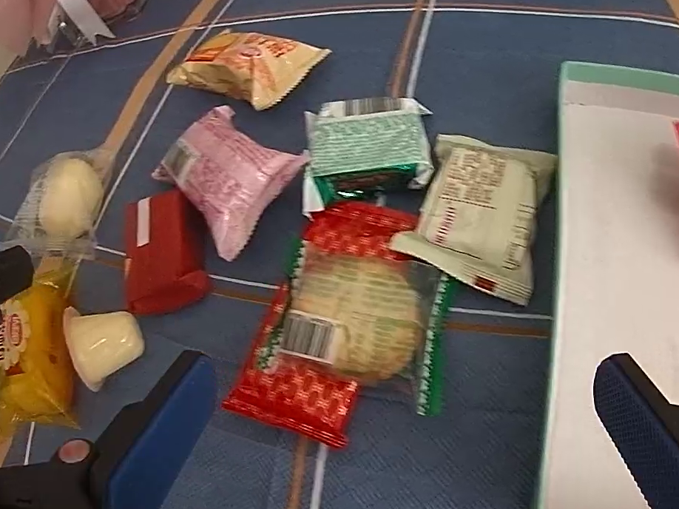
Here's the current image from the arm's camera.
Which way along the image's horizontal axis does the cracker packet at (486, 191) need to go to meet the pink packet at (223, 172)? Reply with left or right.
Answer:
left
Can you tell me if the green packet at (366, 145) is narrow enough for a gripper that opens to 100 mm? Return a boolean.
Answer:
True
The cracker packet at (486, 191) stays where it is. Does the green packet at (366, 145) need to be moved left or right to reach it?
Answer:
right
